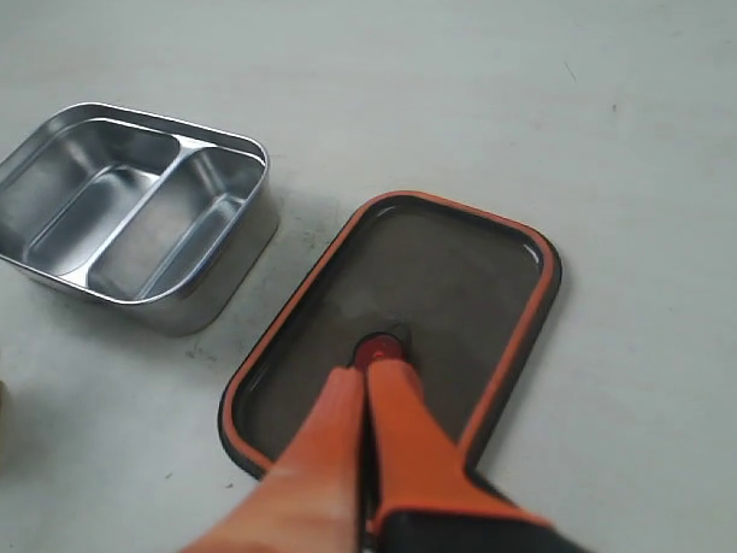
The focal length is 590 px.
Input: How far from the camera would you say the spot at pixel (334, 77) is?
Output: 55.7 centimeters.
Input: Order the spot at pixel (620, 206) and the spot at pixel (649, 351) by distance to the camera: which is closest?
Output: The spot at pixel (649, 351).
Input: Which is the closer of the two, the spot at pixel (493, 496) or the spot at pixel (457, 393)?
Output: The spot at pixel (493, 496).
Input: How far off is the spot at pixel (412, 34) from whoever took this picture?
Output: 57.5 centimeters.
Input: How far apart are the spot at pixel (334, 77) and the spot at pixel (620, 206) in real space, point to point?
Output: 28.8 centimeters.
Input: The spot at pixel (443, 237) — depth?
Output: 42.2 centimeters.
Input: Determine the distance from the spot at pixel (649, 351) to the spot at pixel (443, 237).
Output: 14.8 centimeters.
